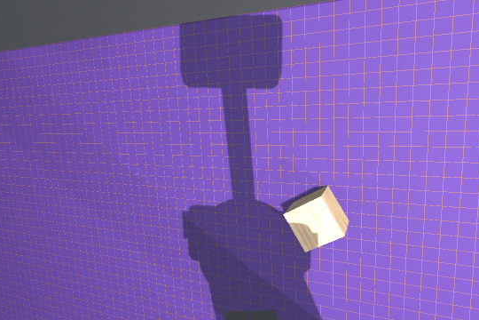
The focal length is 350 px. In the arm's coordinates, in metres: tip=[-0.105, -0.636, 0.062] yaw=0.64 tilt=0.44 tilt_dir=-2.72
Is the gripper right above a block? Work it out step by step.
Block: pixel (317, 219)
Where the gripper would land: (311, 214)
Gap right in the picture ≈ 0.005 m
Gap up in the picture ≈ -0.003 m
Picture right, in the arm's axes = (cos(yaw), sin(yaw)) = (cos(0.64), sin(0.64)) = (0.802, 0.597)
Picture up, in the arm's axes = (-sin(yaw), cos(yaw)) = (-0.597, 0.802)
Move = gap right * picture right + gap up * picture up = 0.005 * (0.802, 0.597) + (-0.003) * (-0.597, 0.802) = (0.006, 0.001) m
Target = tip + move = (-0.105, -0.636) + (0.006, 0.001) = (-0.099, -0.635) m
Distance to move = sqrt(0.006^2 + 0.001^2) = 0.006 m
Lined up (within 0.02 m)? 0.006 < 0.02, so yes
